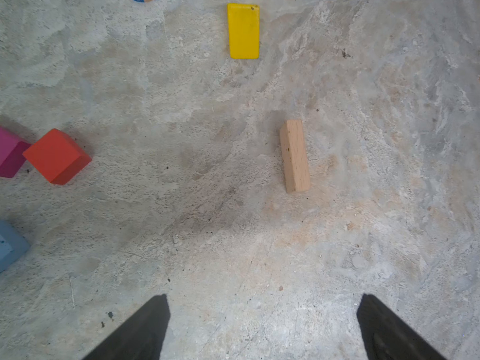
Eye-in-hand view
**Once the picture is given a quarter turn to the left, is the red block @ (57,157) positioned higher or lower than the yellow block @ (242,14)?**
lower

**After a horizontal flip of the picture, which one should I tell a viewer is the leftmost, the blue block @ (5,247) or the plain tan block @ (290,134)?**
the plain tan block

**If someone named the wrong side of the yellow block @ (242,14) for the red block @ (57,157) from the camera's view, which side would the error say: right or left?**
right

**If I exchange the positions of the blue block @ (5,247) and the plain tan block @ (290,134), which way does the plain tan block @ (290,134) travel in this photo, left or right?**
left

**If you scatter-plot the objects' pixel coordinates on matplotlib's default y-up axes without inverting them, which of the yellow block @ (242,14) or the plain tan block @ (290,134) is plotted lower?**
the yellow block

